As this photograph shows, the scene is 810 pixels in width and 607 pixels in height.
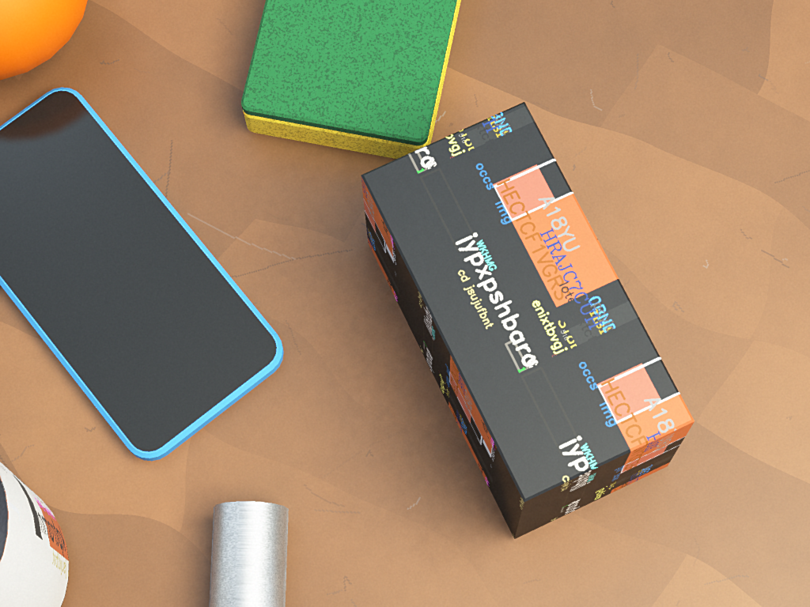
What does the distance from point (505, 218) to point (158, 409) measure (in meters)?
0.15

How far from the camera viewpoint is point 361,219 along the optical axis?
0.72 m

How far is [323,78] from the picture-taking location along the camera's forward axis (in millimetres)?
709

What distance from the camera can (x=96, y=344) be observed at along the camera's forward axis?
0.70 meters

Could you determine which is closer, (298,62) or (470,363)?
(470,363)

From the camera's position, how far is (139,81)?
73.7cm

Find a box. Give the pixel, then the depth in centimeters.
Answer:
(522, 319), 62.8 centimeters

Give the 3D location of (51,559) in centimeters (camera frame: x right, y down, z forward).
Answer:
(-12.2, 8.9, 64.8)

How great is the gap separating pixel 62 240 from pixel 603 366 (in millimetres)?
219

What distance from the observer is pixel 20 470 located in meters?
0.69

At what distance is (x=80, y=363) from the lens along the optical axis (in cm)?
69.7

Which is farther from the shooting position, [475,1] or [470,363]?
[475,1]

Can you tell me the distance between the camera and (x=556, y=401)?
62.0cm

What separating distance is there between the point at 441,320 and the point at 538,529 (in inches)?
4.02

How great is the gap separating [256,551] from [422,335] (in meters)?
0.10

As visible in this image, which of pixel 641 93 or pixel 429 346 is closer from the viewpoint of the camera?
pixel 429 346

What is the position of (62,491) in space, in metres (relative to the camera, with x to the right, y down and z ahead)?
(-0.126, 0.069, 0.691)

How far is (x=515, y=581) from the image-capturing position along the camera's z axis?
0.68 m
